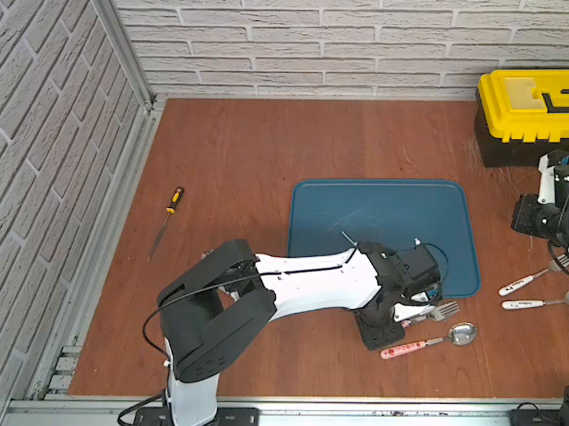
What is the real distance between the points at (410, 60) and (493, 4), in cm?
23.2
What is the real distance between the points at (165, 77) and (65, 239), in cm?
47.3
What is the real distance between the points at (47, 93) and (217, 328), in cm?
63.8
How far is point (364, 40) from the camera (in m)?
1.132
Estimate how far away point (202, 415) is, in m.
0.625
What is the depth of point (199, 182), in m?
1.070
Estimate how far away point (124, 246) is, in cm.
97.1
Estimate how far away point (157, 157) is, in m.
1.115
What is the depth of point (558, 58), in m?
1.168
